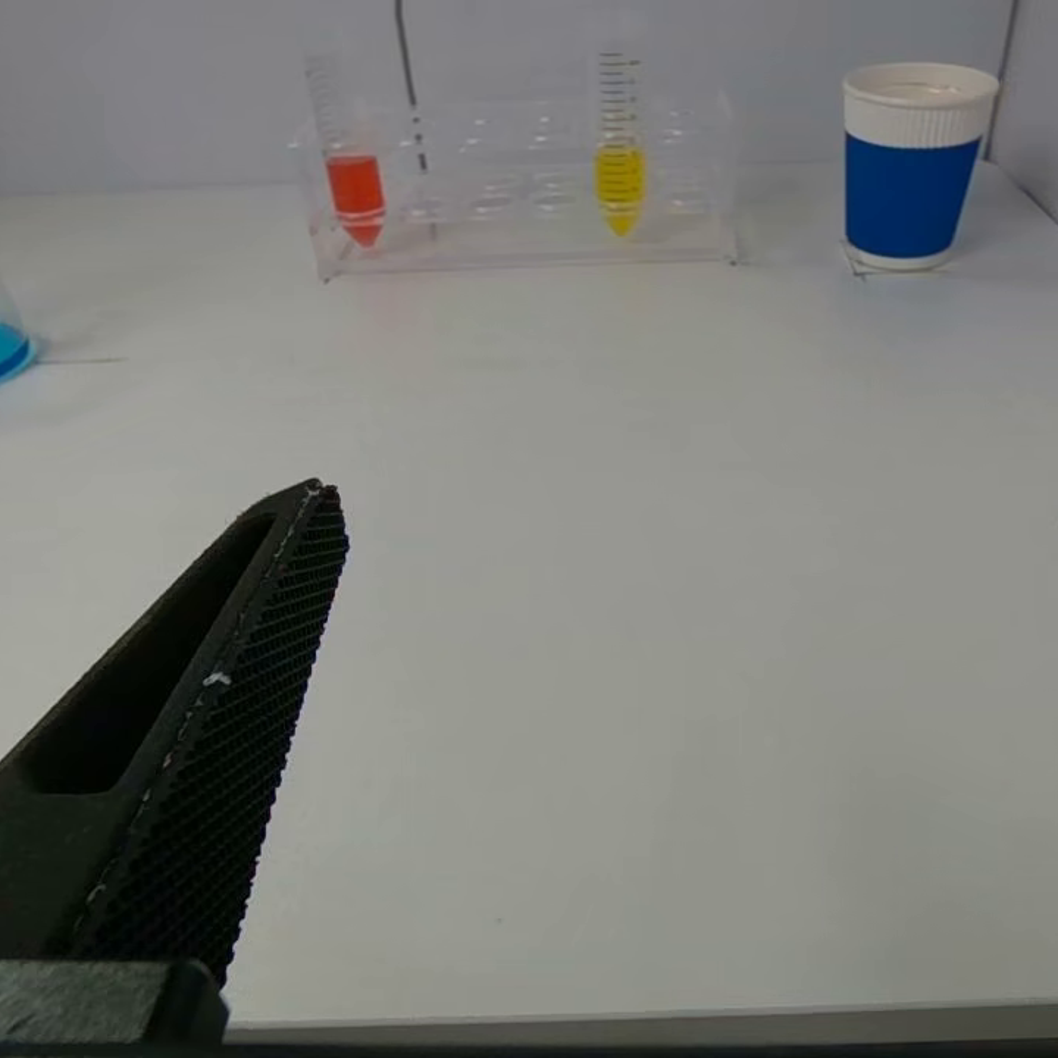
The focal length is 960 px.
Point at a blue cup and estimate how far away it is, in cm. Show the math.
Pixel: (914, 100)
Endpoints: (921, 63), (921, 268)
Span in the image = 268 - 63 = 205 px
Physical span ≈ 10.7 cm
Depth = focal length * physical span / span in the image = 960 * 10.7 / 205 = 50.1 cm
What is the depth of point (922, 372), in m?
0.43
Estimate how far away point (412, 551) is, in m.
0.34
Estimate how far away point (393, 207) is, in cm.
53.5
